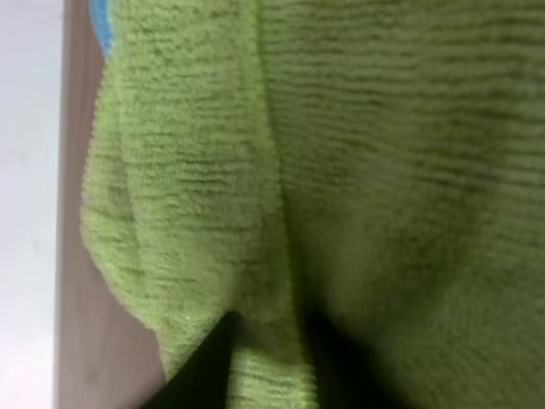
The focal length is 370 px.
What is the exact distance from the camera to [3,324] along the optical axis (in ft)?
1.378

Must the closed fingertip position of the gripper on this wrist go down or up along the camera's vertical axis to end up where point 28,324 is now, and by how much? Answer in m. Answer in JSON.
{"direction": "down", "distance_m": 0.108}

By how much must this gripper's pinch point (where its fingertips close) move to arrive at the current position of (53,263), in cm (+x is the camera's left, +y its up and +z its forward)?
(23.2, -2.8, 29.5)

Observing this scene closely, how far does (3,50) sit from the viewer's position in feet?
0.789

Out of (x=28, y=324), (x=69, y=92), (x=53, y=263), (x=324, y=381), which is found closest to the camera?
(x=324, y=381)

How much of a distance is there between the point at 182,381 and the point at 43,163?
0.309 metres

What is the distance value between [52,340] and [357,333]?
1.714 feet

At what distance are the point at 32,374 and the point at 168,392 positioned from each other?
1.946ft

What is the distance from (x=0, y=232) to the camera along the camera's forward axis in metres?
0.336

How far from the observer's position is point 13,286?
0.388m

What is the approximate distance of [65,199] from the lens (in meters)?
0.293

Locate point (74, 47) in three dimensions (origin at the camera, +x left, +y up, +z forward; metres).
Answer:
(0.119, 0.094, 0.219)

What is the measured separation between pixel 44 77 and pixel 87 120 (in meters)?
0.078

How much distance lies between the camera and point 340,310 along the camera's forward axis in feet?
0.272

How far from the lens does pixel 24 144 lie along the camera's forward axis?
0.290 meters

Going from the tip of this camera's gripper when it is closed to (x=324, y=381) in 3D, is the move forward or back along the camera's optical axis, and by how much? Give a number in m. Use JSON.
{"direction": "back", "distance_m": 0.019}

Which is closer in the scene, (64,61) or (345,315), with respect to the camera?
(345,315)

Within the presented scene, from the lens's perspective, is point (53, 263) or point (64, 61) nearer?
point (64, 61)

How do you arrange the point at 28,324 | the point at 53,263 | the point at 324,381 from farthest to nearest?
1. the point at 28,324
2. the point at 53,263
3. the point at 324,381

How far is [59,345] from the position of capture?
1.397 feet

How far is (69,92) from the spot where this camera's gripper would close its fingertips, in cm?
22.3

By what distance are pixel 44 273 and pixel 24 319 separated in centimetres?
8.4

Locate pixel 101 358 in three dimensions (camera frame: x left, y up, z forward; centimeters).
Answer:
(13.2, -11.9, 28.4)

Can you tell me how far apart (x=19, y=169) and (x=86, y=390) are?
0.697 ft

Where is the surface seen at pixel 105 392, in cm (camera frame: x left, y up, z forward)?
(13.4, -15.0, 29.3)

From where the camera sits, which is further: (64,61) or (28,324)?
(28,324)

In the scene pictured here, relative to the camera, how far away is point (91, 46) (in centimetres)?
19.9
